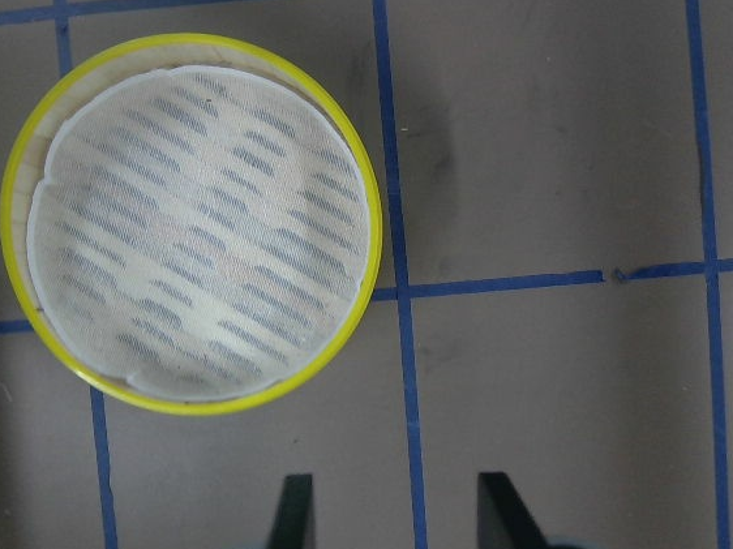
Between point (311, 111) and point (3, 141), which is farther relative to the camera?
point (3, 141)

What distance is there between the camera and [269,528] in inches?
18.46

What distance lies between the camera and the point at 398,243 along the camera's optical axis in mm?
464

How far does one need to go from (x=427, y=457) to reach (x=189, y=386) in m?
0.20

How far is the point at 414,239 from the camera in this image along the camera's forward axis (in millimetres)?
464

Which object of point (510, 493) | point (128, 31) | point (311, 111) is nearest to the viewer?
point (510, 493)

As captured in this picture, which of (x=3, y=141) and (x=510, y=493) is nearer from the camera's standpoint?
(x=510, y=493)

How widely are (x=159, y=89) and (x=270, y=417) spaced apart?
251 millimetres

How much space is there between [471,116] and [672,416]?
0.28 meters

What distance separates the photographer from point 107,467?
0.47 meters

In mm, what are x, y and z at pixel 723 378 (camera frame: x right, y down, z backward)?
(277, 81, -471)

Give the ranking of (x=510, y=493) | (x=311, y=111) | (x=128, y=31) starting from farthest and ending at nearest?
(x=128, y=31), (x=311, y=111), (x=510, y=493)

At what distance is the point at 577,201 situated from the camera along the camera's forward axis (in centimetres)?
46.5

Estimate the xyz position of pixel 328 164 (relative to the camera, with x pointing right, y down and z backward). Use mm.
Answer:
(-24, -68, -372)

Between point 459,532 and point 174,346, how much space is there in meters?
0.27

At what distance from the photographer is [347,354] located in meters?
0.47

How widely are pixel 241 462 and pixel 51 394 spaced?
0.517 ft

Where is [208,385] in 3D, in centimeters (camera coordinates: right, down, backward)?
(-10.0, 7.0, -37.9)

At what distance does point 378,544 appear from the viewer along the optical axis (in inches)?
18.52

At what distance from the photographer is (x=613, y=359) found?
469 millimetres

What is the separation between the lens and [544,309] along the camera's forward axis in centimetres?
46.7

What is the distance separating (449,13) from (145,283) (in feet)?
0.98
